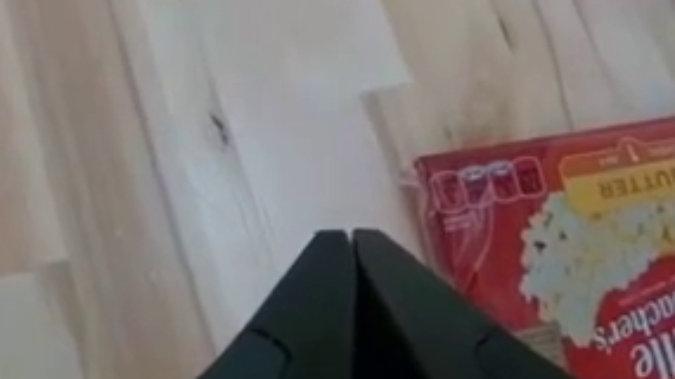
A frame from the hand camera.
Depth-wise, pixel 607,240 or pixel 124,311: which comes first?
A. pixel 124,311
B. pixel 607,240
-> A
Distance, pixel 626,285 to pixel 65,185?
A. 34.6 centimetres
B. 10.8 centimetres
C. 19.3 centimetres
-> C
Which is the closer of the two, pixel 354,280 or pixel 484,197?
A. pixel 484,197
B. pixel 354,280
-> B
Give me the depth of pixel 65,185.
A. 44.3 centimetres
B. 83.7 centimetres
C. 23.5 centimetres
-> C
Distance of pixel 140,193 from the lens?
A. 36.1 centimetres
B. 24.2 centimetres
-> B
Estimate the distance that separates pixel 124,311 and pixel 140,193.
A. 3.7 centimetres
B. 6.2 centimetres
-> A
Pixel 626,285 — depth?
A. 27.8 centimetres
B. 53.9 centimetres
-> A
